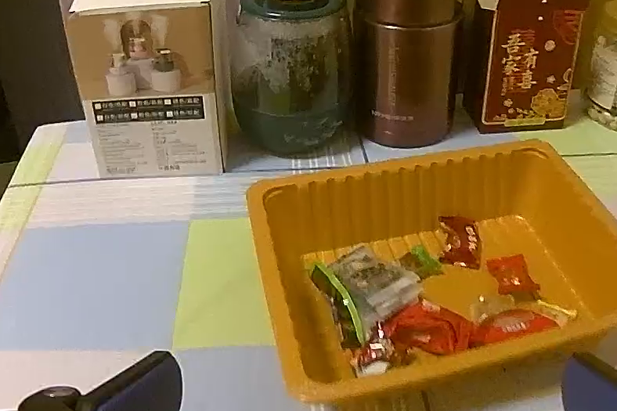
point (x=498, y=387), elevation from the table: 0.0 cm
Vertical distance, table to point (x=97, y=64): 13.1 cm
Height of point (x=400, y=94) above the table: 5.8 cm
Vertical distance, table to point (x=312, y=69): 9.7 cm
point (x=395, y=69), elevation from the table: 8.5 cm
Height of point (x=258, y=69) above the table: 9.7 cm
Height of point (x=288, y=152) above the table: 0.0 cm
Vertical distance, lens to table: 34.9 cm
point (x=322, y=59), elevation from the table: 10.4 cm
